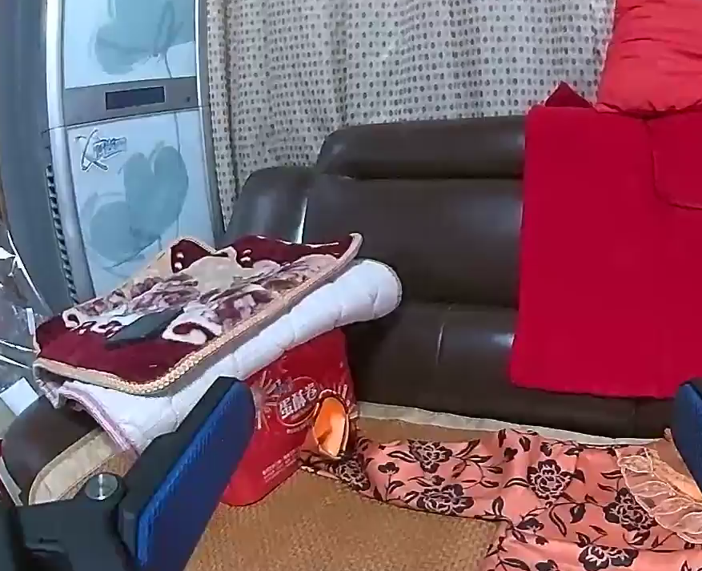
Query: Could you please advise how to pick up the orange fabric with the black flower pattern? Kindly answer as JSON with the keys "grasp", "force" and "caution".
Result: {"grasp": "pinch a loose fold of the fabric", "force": "gentle", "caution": "lift slowly and avoid pulling on the sheer trim"}
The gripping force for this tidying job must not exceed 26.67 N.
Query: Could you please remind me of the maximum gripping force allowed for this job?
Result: 26.67 N
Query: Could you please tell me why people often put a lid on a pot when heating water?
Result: A lid keeps heat and steam in, so the water boils faster and uses less energy.
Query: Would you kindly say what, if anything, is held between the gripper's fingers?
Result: Nothing
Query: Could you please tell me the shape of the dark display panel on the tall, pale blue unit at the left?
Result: A rectangle
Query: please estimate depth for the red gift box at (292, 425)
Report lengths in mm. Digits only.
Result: 707
